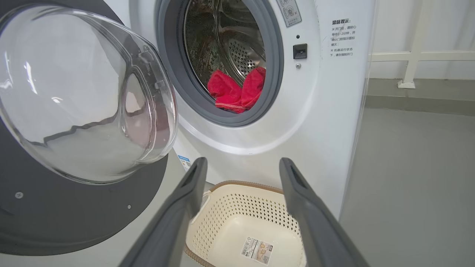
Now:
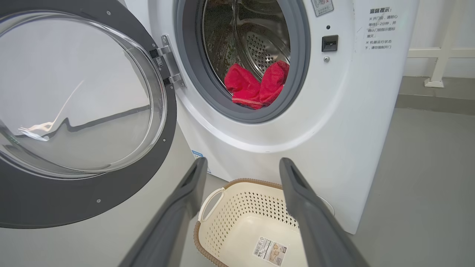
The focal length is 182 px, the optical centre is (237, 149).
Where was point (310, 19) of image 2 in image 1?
[281, 29]
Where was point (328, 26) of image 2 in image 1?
[297, 36]
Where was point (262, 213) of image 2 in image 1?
[248, 213]
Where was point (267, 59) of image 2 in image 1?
[249, 65]
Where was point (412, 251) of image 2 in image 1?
[389, 242]
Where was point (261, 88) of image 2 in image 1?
[242, 93]
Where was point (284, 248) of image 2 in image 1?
[270, 246]
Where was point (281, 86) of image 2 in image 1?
[260, 91]
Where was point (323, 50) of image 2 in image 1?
[294, 57]
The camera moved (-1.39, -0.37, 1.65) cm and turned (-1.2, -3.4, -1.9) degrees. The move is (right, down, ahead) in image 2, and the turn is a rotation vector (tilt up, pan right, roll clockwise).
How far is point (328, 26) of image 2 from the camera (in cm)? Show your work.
Match in image 1: (297, 36)
Lens distortion: small
With the camera's turn undone = (297, 36) rotated by (1.2, 3.4, 1.9) degrees = (314, 30)
Disparity in x = 314 - 328 = -14 px
Pixels from centre = 314 - 237 = 77 px
Depth = (focal length · move right - pixels from centre · move ahead) / disparity = (182 · (-1.39) - 77 · 1.65) / (-14) = (-252.98 - 127.05) / (-14) = -380.03 / (-14) = 27.1 cm
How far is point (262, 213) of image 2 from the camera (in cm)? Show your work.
Match in image 1: (248, 213)
Lens distortion: small
With the camera's turn undone = (248, 213) rotated by (1.2, 3.4, 1.9) degrees = (257, 210)
Disparity in x = 257 - 262 = -5 px, too small to triangulate
Depth by eye ≈ 59.7 cm
